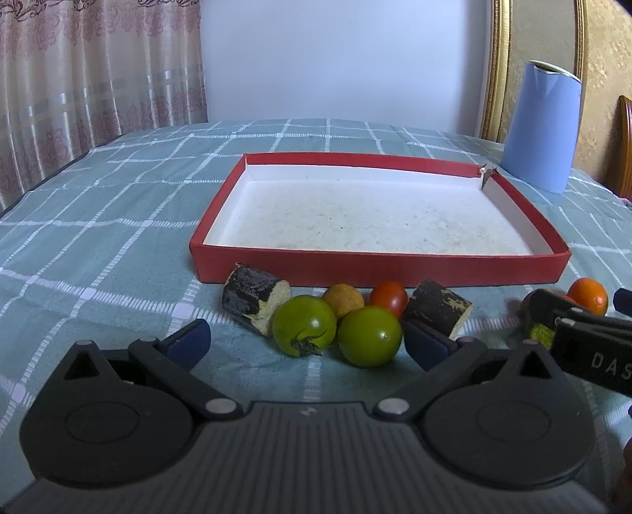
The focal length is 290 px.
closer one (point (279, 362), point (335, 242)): Point (279, 362)
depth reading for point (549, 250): 21 cm
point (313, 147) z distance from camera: 45 cm
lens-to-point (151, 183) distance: 34 cm
